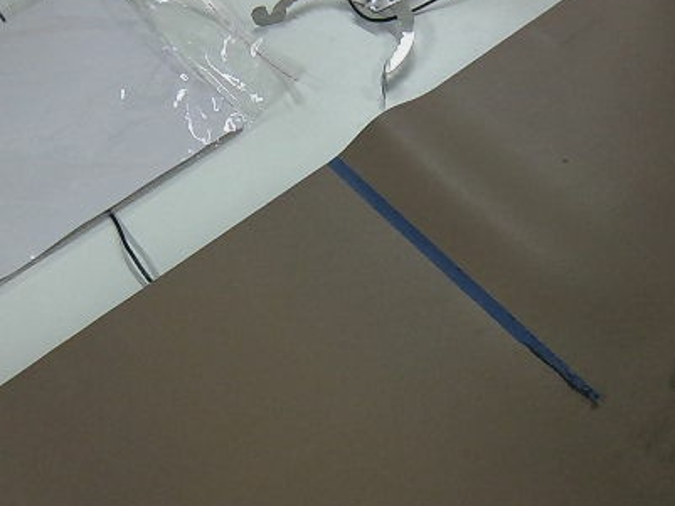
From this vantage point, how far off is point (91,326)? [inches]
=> 20.6 inches
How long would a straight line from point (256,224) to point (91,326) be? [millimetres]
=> 129 millimetres
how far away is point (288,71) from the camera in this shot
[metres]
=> 0.781 metres
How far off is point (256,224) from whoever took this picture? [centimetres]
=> 55.3 centimetres
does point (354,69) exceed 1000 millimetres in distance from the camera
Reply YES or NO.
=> NO
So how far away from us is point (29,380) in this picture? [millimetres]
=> 508 millimetres
